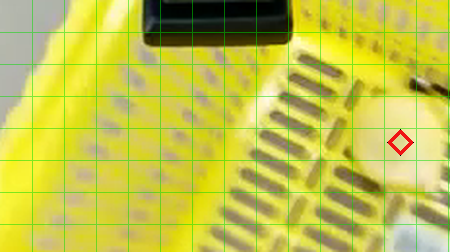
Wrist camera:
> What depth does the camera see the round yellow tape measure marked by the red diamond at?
40.2 cm
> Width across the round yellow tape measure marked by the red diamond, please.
5.8 cm
